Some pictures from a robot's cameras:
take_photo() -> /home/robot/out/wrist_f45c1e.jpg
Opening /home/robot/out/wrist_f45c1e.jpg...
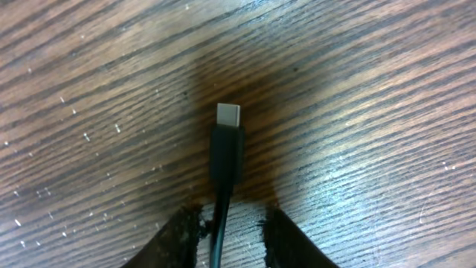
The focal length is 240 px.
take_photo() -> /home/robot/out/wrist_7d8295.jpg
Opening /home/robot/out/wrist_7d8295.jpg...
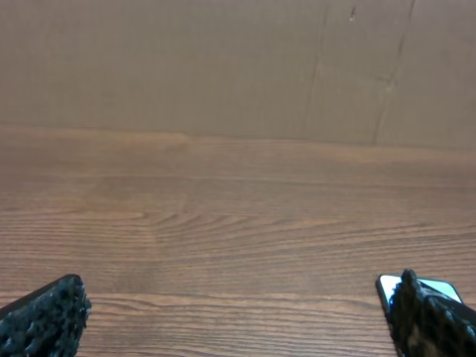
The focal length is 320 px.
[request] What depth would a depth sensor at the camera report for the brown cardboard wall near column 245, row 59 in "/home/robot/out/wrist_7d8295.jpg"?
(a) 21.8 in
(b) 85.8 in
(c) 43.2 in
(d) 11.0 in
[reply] (a)
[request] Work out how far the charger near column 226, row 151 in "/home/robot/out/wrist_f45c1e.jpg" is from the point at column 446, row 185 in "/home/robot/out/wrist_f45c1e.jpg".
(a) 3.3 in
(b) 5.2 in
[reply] (a)
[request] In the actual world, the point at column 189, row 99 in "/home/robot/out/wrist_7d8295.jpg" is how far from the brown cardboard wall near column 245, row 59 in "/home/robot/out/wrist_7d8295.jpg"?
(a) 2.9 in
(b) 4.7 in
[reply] (b)
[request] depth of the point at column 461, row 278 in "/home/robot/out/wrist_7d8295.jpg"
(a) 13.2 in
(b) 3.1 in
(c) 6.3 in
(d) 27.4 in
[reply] (a)
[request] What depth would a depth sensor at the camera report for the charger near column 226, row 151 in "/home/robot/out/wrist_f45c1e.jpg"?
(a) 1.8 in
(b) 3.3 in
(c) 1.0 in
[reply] (b)
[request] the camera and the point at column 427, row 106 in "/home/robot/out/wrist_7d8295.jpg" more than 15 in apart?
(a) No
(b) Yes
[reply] (b)
